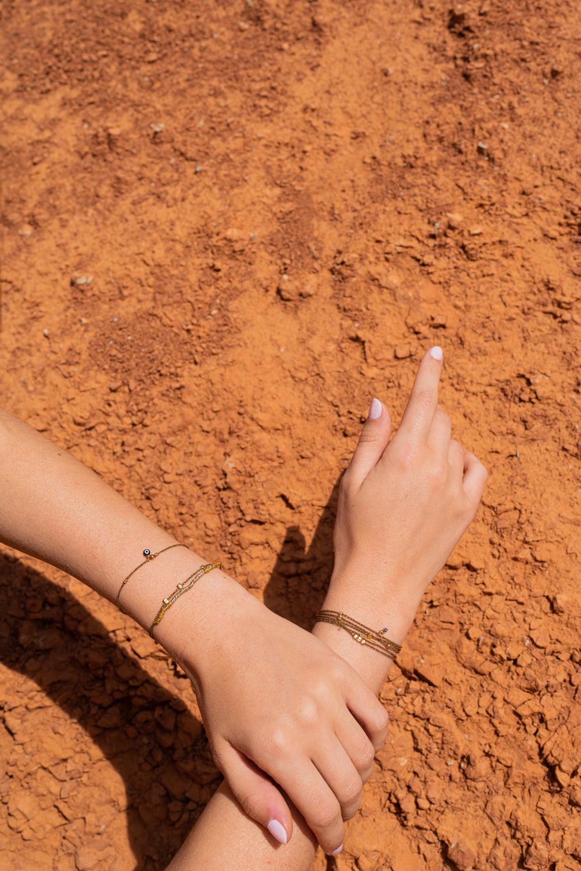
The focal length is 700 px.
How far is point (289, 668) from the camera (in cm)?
38.0
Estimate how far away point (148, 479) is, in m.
0.557
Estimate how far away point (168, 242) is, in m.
0.617
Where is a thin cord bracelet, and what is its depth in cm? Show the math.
Position in the image: (361, 632)
Endpoints: (319, 611), (398, 651)
Apparent span = √((398 - 319)² + (651 - 611)²) = 89 px
Real span ≈ 5.4 cm
Distance from the camera = focal length × real span / apparent span = 700 × 5.4 / 89 = 42.5 cm
